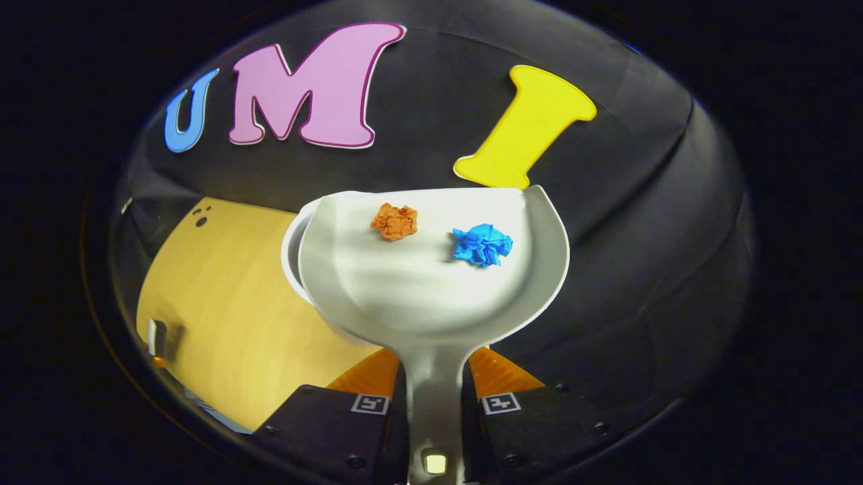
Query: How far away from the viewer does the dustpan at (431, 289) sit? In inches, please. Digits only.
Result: 6.0
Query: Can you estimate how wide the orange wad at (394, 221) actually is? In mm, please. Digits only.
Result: 38
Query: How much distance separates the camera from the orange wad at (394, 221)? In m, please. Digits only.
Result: 0.170
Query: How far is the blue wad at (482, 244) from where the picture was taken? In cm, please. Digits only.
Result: 15.6
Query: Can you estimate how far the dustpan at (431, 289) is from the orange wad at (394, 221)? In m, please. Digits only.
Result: 0.068
